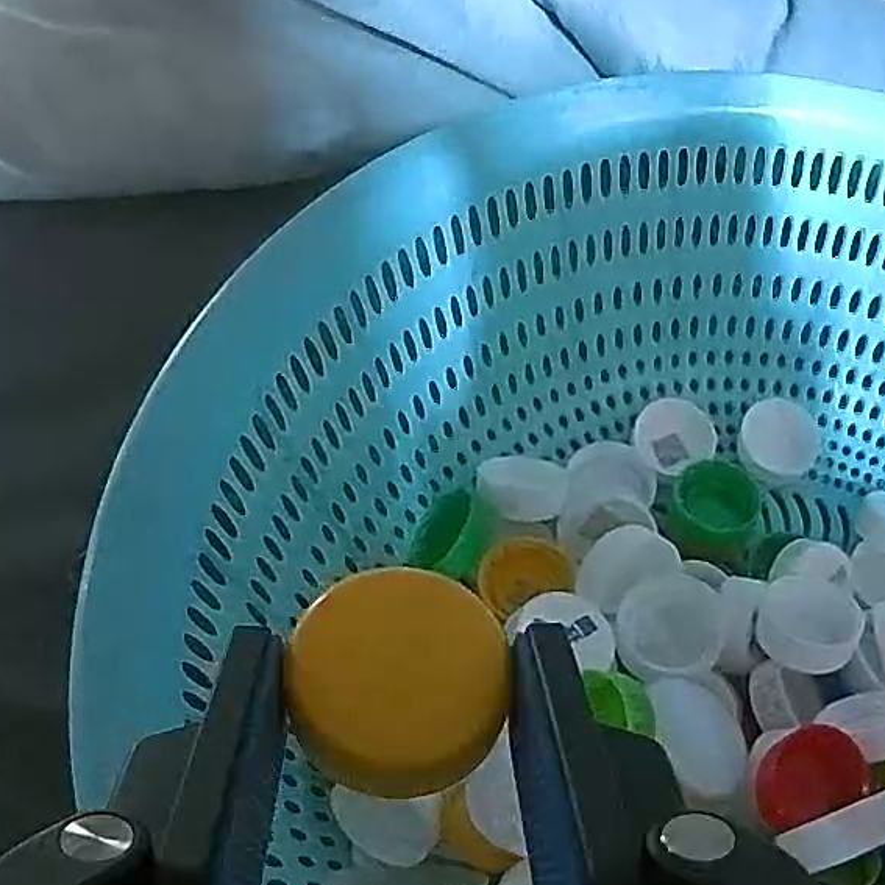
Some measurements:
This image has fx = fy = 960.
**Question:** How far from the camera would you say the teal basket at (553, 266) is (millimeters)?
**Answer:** roughly 304 millimeters

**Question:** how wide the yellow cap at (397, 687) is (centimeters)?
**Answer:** roughly 2.7 centimeters

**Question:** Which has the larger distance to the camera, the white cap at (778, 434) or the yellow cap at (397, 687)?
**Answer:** the white cap

